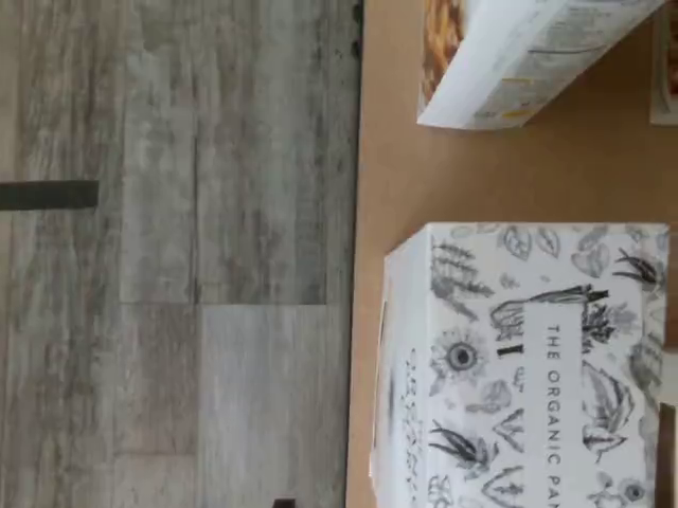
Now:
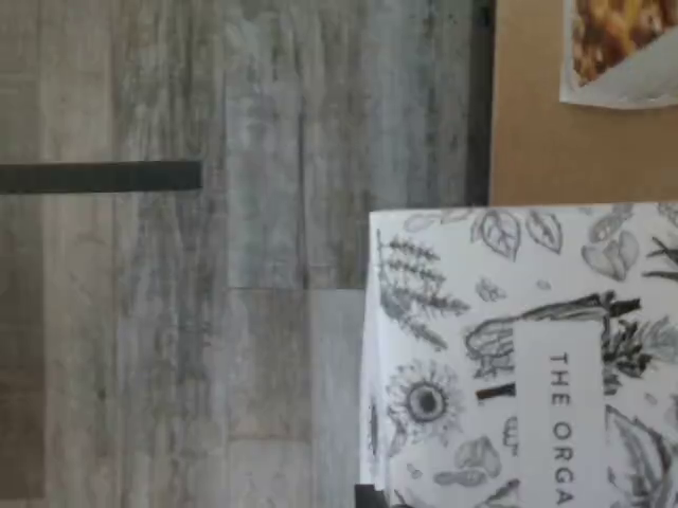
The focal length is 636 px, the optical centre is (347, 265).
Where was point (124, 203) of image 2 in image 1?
[22, 221]
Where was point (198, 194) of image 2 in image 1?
[94, 211]
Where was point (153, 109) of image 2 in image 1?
[55, 132]
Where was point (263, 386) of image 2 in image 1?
[151, 400]
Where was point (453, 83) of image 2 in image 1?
[340, 112]
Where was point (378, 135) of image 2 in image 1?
[270, 159]
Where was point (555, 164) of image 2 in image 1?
[414, 180]
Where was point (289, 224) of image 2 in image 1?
[182, 241]
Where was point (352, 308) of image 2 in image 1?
[242, 322]
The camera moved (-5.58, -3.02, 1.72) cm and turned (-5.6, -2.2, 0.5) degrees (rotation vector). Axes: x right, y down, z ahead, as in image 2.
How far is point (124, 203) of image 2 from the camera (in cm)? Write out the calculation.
In image 1: (22, 221)
Lens distortion: small
Corrected for the turn = (22, 221) rotated by (5.6, 2.2, -0.5) degrees = (48, 162)
Shift in x = 48 - 124 = -76 px
Pixels from centre = 48 - 347 = -299 px
Depth = (focal length * move right - pixels from centre * move ahead) / shift = (636 * (-5.58) - (-299) * 1.72) / (-76) = (-3548.88 - (-514.28)) / (-76) = -3034.6 / (-76) = 39.9 cm
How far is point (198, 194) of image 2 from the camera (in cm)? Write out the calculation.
In image 1: (94, 211)
Lens distortion: small
Corrected for the turn = (94, 211) rotated by (5.6, 2.2, -0.5) degrees = (118, 151)
Shift in x = 118 - 198 = -80 px
Pixels from centre = 118 - 347 = -229 px
Depth = (focal length * move right - pixels from centre * move ahead) / shift = (636 * (-5.58) - (-229) * 1.72) / (-80) = (-3548.88 - (-393.88)) / (-80) = -3155 / (-80) = 39.4 cm
